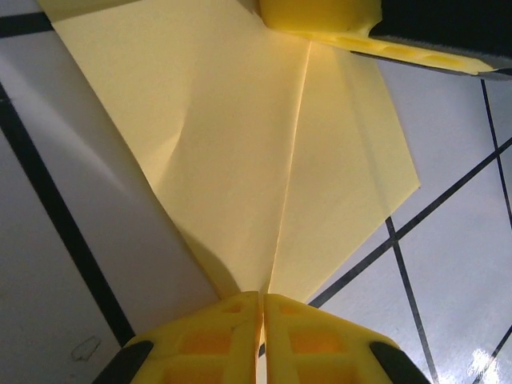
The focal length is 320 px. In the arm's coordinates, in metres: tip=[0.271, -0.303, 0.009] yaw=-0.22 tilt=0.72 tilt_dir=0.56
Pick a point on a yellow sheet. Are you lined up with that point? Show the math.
Yellow sheet: pixel (262, 134)
Where the gripper would land, going straight down: (255, 307)
Offset right in the image ≈ 0.002 m
Offset up in the image ≈ 0.053 m
Image right, in the arm's axes = (cos(yaw), sin(yaw)) = (cos(-0.22), sin(-0.22)) = (0.976, -0.218)
Image up, in the arm's axes = (-sin(yaw), cos(yaw)) = (0.218, 0.976)
Move = offset right × image right + offset up × image up = 0.002 × (0.976, -0.218) + 0.053 × (0.218, 0.976) = (0.014, 0.051) m
Target = tip + move = (0.271, -0.303) + (0.014, 0.051) = (0.285, -0.252) m
Distance to move = √(0.014² + 0.051²) = 0.053 m
Lined up (within 0.02 m)? 0.053 ≥ 0.02, so no
